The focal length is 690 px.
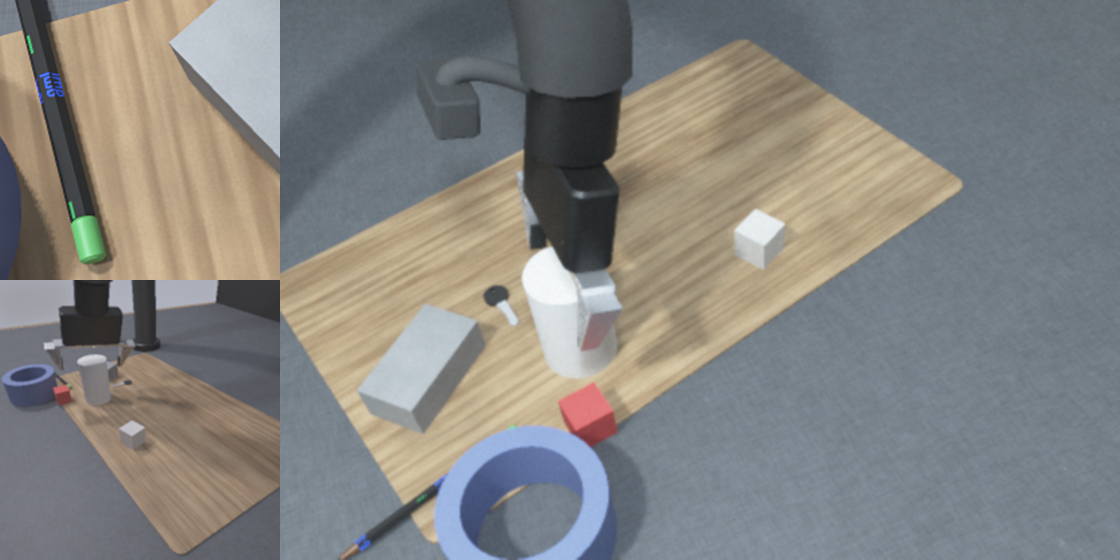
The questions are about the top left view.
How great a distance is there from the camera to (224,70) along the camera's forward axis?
0.20 metres

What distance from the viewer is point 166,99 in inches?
9.36

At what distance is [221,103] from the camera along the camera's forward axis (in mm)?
211

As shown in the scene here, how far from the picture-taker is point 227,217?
221 mm

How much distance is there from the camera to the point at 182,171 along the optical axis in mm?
229

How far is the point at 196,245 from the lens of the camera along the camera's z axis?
0.22 meters

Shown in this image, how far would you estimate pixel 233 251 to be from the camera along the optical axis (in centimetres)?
21.7

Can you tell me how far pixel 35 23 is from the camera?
0.819 ft
